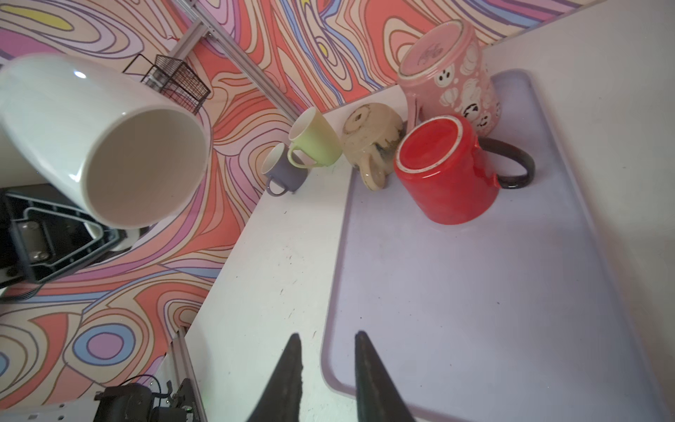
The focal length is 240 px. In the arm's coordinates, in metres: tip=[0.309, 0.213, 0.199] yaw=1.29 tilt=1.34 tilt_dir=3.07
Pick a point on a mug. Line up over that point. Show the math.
Mug: at (98, 139)
Spot straight below the gripper: (467, 403)
Error right in the image: about -0.055 m
Error up in the image: about 0.077 m
Image right, in the arm's axes = (cos(yaw), sin(yaw)) = (cos(1.29), sin(1.29)) = (0.277, 0.961)
Image up, in the arm's axes = (-sin(yaw), cos(yaw)) = (-0.961, 0.277)
Move = error right * image right + error up * image up = -0.055 * (0.277, 0.961) + 0.077 * (-0.961, 0.277) = (-0.089, -0.032) m
Goal = tip + move = (0.309, 0.213) + (-0.089, -0.032) = (0.220, 0.181) m
Length of the move = sqrt((-0.089)^2 + (-0.032)^2) = 0.095 m
Lined up before moving (within 0.02 m)? 0.095 >= 0.02, so no
